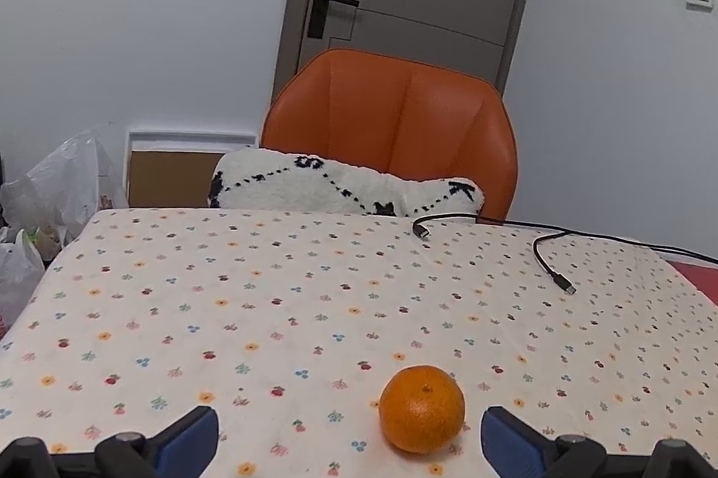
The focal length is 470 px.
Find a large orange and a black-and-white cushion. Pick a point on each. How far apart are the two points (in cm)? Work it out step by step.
Large orange: pixel (422, 409), depth ~ 20.5 cm
Black-and-white cushion: pixel (344, 189), depth ~ 78.6 cm
Offset across the image ~ 24.7 cm
Depth offset = 78.6 - 20.5 = 58.1 cm
Total distance = sqrt(offset across the image**2 + depth offset**2) = sqrt(24.7**2 + 58.1**2) = 63.1 cm
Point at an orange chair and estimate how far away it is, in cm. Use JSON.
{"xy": [394, 136], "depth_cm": 87.8}
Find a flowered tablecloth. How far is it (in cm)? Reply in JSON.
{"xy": [294, 311], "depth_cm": 30.7}
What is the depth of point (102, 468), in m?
0.081
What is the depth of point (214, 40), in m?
1.324
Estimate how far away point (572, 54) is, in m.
1.271
